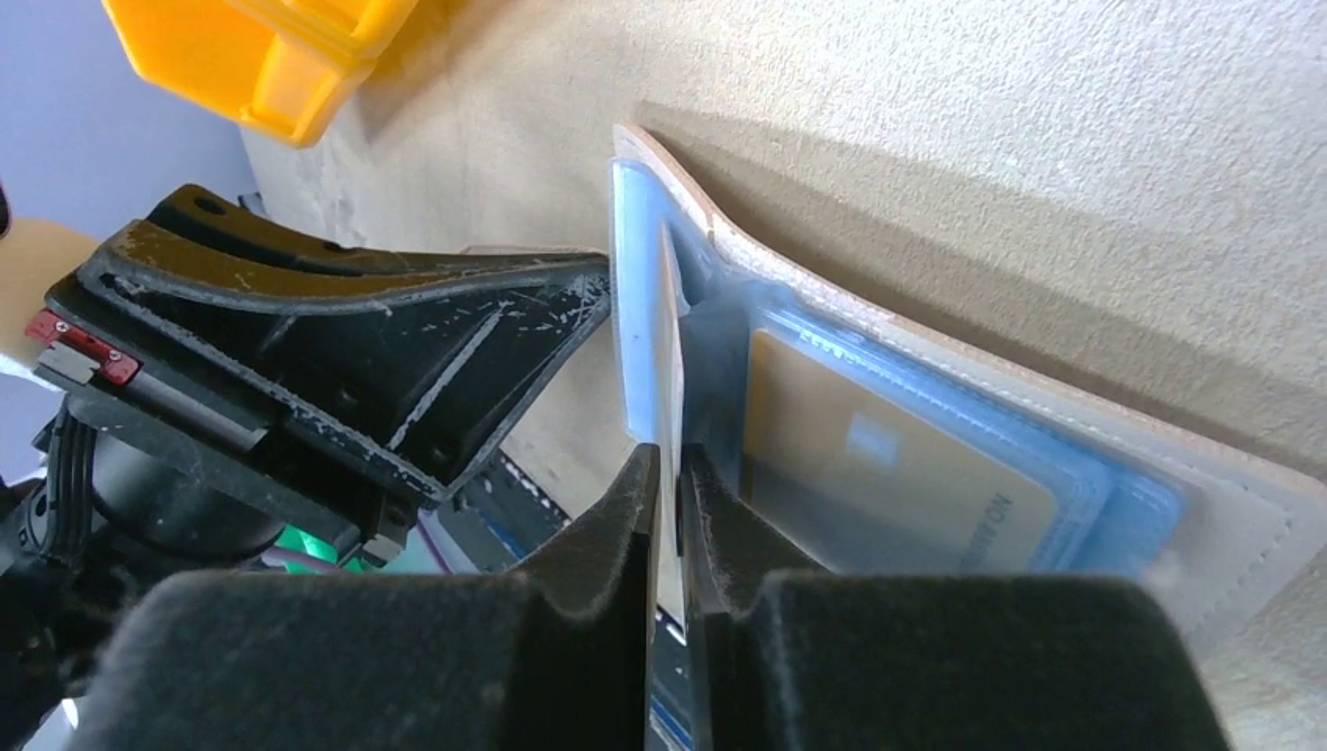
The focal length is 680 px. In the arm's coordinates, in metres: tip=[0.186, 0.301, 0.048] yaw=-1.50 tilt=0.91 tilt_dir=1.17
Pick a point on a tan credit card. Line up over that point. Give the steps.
Tan credit card: pixel (891, 501)
Where the gripper would land: (769, 404)
Offset right in the image ≈ 0.036 m
Offset up in the image ≈ -0.010 m
Image right, in the arm's axes = (cos(yaw), sin(yaw)) = (cos(-1.50), sin(-1.50)) = (0.071, -0.997)
Image up, in the arm's axes = (-sin(yaw), cos(yaw)) = (0.997, 0.071)
Move = offset right × image right + offset up × image up = 0.036 × (0.071, -0.997) + (-0.010) × (0.997, 0.071) = (-0.007, -0.037) m
New position = tip + move = (0.186, 0.301) + (-0.007, -0.037) = (0.179, 0.264) m
Length of the move = √((-0.007)² + (-0.037)²) = 0.038 m
Lined up to begin with (within 0.02 m)? 0.038 ≥ 0.02, so no
